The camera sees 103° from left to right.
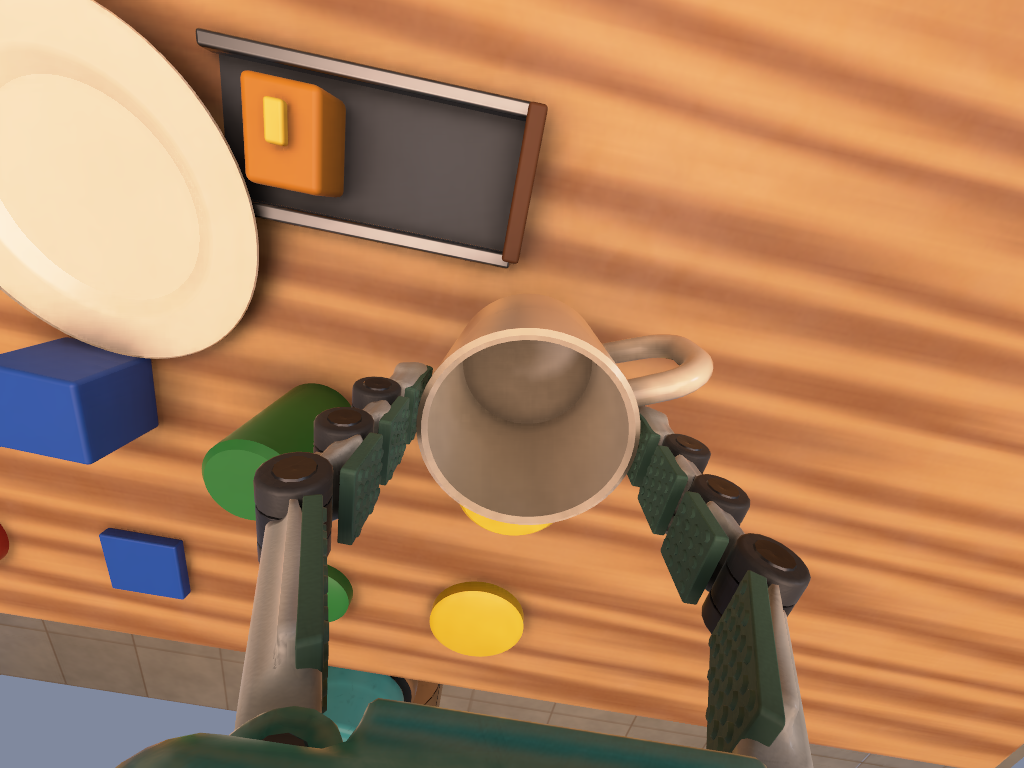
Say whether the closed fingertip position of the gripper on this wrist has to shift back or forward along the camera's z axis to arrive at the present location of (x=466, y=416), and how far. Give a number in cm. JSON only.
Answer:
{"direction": "forward", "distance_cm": 5.1}

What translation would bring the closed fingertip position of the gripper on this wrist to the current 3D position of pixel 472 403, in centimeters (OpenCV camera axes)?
(-2.7, -0.6, 6.6)

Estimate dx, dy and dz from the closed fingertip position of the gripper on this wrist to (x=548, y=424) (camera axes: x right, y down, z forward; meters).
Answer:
(0.014, 0.006, 0.073)

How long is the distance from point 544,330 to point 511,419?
0.339ft

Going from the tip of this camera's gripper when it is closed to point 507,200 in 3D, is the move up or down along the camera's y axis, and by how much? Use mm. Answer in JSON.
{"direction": "up", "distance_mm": 126}

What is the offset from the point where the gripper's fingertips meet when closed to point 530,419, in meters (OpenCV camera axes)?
(0.004, 0.004, 0.077)

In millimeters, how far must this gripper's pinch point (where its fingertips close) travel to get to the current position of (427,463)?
40

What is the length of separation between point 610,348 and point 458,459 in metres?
0.088

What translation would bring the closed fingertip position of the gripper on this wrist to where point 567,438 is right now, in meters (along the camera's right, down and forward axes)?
(0.022, 0.011, 0.051)

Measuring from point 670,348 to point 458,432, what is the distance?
100 mm

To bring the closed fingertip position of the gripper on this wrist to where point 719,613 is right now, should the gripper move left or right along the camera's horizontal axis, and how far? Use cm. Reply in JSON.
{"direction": "right", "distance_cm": 4.2}

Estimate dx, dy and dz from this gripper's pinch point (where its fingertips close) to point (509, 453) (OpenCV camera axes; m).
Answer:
(-0.007, 0.018, 0.049)

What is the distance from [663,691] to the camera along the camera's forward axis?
41.1 centimetres

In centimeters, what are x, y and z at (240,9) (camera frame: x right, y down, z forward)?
(-14.2, -19.6, 21.2)

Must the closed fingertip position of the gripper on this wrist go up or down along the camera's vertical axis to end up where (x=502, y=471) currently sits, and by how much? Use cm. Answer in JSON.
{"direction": "down", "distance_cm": 2.4}

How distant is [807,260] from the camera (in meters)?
0.249

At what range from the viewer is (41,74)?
0.695 feet

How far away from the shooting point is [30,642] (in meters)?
1.911

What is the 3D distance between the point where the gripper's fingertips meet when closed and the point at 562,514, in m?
0.038

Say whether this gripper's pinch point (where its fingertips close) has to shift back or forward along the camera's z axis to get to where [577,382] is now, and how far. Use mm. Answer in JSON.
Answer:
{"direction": "forward", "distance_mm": 67}
